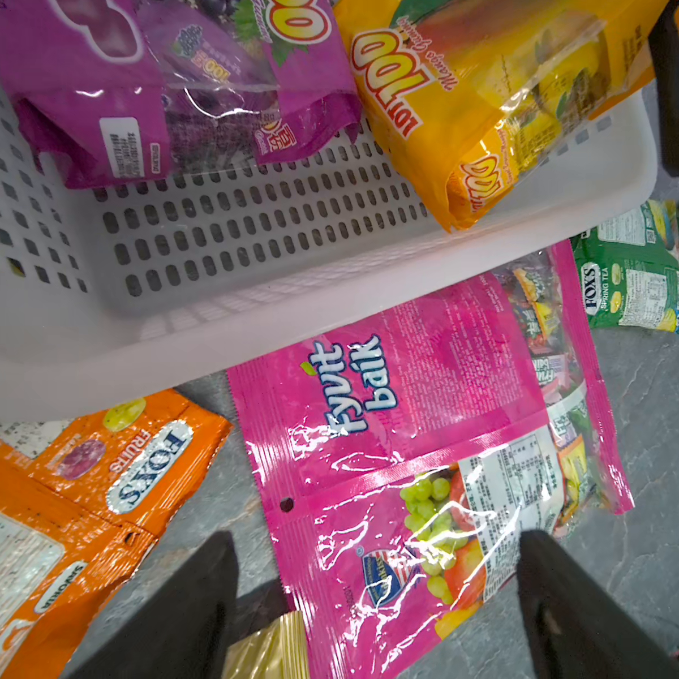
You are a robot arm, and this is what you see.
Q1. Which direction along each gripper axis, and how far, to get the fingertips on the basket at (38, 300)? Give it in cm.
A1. The TCP reaches the basket at (38, 300) after a tool-frame translation of 11.7cm to the left, 3.8cm up and 6.2cm forward.

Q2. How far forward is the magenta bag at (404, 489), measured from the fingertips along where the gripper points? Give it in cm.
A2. It's 10.0cm.

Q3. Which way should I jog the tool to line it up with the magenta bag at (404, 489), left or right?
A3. Right.

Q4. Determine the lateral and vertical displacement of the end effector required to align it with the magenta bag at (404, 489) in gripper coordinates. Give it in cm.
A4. The gripper should go 1.9cm to the right and 8.9cm down.

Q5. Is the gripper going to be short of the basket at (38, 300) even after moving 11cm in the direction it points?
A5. Nope.

